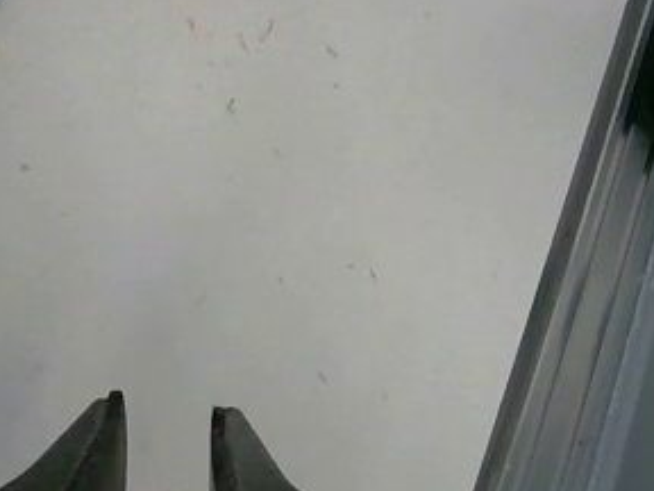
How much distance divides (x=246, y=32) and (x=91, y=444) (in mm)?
317

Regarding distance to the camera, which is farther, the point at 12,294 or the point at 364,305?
the point at 364,305

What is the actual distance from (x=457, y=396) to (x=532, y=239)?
0.355ft

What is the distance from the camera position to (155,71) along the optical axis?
14.67 inches

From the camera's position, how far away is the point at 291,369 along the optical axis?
39.9cm

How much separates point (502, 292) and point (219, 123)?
0.194 meters

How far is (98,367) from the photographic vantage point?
33.7 centimetres

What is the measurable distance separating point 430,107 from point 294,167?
3.95 inches

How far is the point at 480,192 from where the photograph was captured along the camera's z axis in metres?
0.497

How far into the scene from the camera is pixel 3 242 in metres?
0.319

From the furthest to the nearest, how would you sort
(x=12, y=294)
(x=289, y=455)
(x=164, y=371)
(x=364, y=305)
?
(x=364, y=305) → (x=289, y=455) → (x=164, y=371) → (x=12, y=294)

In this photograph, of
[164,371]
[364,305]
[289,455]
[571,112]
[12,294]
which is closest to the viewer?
[12,294]

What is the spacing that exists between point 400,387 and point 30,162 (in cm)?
21.0

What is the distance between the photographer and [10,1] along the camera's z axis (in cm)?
33.4

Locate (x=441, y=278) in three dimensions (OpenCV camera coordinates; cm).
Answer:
(5.7, 1.8, 46.8)

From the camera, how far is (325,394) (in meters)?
0.409

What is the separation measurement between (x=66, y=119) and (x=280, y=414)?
0.513ft

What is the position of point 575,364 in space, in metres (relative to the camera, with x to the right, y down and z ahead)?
(0.141, 0.069, 0.528)

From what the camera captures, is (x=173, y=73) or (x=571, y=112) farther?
(x=571, y=112)

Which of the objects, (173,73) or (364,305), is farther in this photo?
(364,305)

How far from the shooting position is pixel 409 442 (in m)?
0.440

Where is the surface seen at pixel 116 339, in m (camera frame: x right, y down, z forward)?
(-0.083, 0.037, 0.344)

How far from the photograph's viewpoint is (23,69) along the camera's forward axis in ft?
1.095
